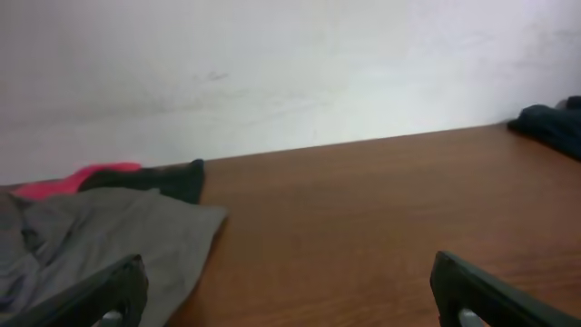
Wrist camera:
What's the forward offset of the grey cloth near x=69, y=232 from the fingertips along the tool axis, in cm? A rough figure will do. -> That'd be 20 centimetres.
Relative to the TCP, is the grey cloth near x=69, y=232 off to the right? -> No
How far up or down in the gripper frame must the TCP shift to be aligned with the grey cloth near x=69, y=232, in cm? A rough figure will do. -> It's 15 centimetres down.
